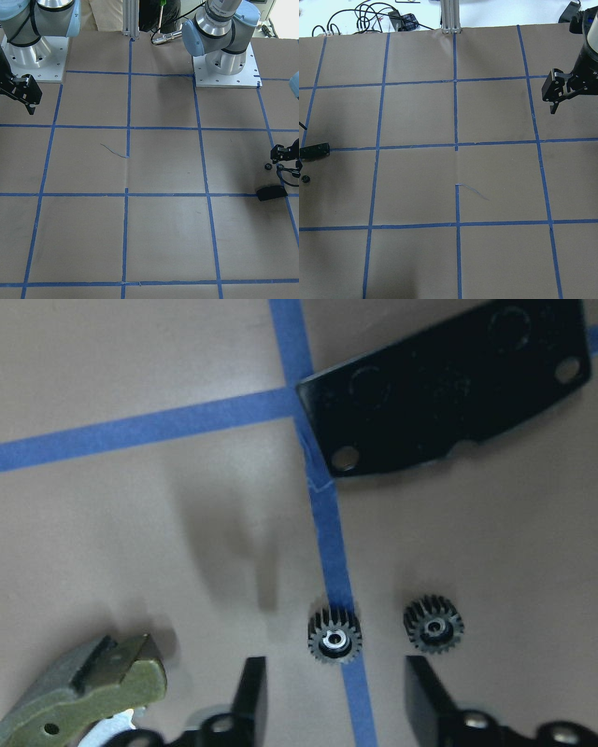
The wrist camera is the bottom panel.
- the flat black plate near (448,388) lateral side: Right
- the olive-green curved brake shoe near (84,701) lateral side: Left
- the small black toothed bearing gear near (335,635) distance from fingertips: 20 millimetres
